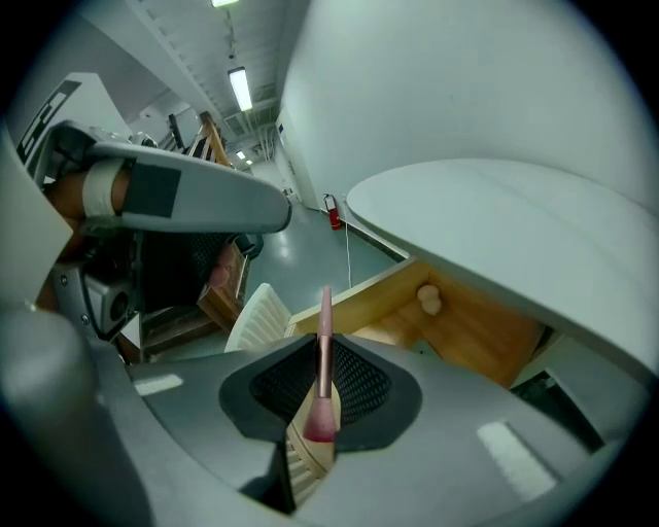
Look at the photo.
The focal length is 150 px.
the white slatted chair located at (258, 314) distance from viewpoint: 19.2 cm
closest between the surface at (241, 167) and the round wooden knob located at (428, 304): the round wooden knob located at (428, 304)
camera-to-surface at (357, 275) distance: 124.8 cm
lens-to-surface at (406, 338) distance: 24.5 cm
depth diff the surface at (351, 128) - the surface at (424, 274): 61.4 cm
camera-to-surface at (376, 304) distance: 26.8 cm
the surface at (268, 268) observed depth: 184.8 cm
